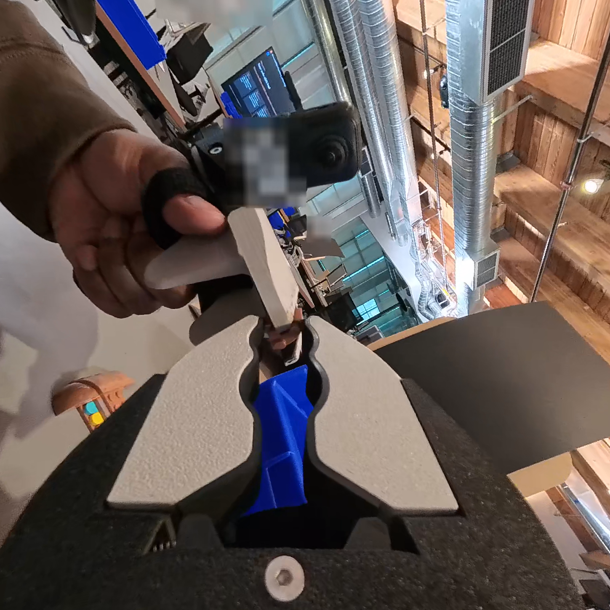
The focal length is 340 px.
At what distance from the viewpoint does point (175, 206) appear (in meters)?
0.147

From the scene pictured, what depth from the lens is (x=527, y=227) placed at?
4.718m

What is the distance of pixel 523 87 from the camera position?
125.30 inches

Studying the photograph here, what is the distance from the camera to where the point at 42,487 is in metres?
0.058

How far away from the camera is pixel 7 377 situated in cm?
17.8

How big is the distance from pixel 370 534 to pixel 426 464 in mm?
21

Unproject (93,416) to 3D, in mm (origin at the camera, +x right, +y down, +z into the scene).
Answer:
(-140, 75, 206)

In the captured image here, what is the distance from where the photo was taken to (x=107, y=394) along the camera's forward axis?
0.703 ft

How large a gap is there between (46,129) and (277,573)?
24.1 centimetres

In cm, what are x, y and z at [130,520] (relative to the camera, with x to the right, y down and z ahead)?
(-3.1, 3.9, 5.4)

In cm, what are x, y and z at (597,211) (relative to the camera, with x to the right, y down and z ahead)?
(276.2, -83.8, 357.0)

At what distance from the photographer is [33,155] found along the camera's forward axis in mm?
189

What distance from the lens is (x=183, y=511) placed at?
57 millimetres

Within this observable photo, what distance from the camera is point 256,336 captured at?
119 mm
